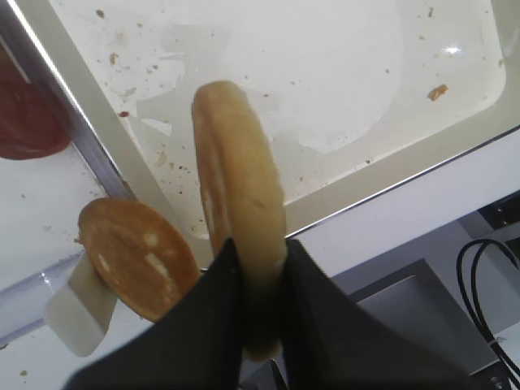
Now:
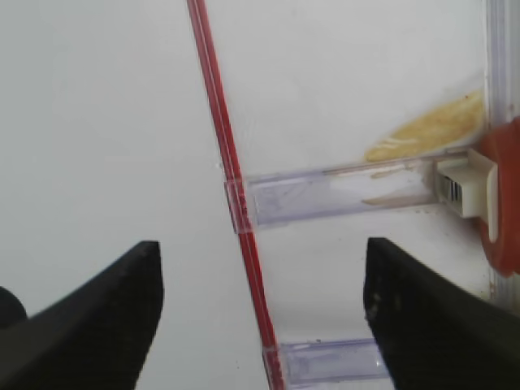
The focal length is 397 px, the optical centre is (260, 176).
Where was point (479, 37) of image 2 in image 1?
out of view
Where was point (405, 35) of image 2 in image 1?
out of view
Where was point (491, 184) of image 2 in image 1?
out of view
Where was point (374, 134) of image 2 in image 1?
out of view
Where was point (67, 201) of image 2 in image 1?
out of view
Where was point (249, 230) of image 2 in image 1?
out of view
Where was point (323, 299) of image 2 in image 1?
out of view
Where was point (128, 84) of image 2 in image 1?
out of view
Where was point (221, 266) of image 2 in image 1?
out of view
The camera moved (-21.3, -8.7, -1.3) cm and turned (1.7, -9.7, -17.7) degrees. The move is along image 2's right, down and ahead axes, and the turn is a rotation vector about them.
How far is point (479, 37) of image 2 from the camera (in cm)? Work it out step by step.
Match in image 1: out of view, so can't triangulate
Depth by eye ≈ 22.7 cm
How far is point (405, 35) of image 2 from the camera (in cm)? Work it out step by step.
Match in image 1: out of view, so can't triangulate
Depth by eye ≈ 23.0 cm
